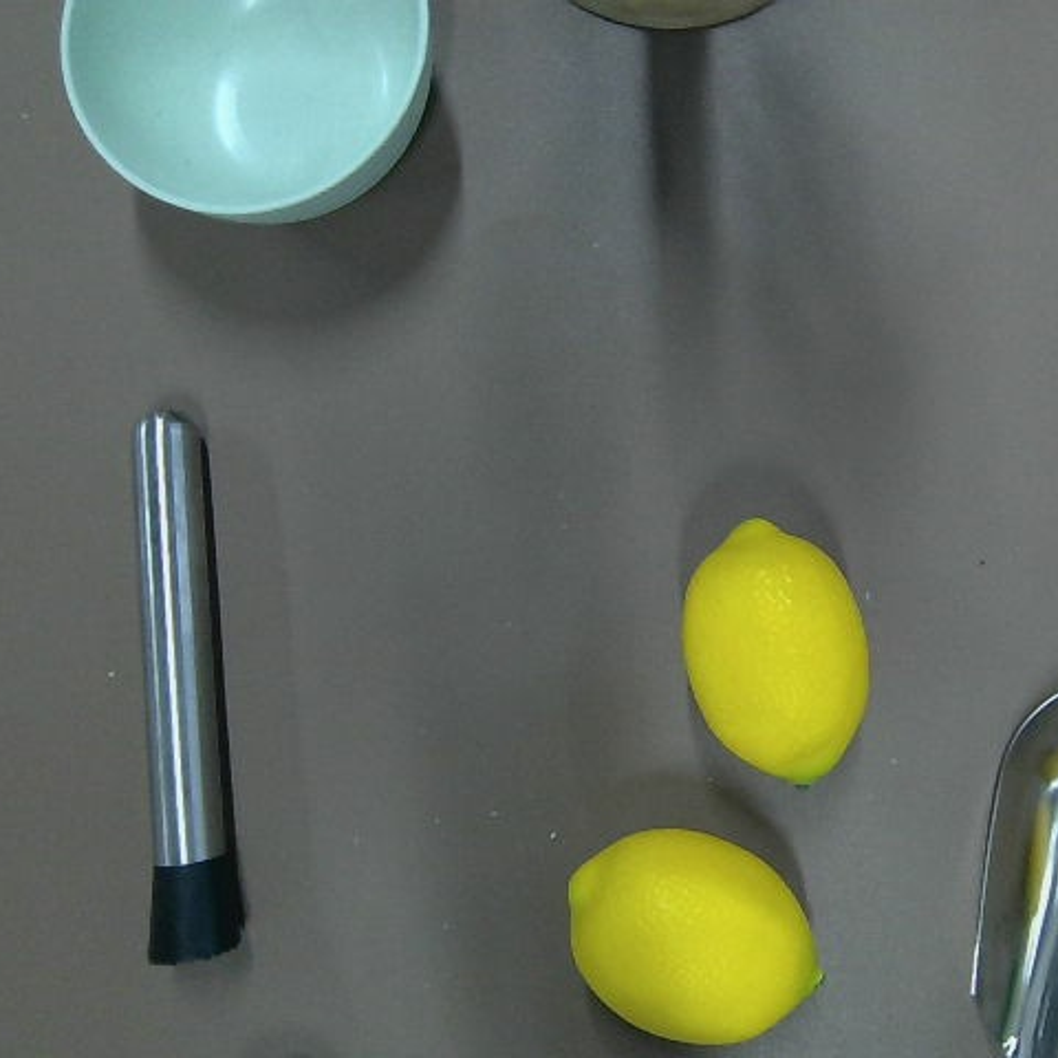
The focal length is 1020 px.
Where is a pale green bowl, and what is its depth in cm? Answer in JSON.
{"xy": [261, 111], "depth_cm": 41.2}
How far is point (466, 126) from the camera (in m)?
0.414
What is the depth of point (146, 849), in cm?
40.0
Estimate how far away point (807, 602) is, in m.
0.340
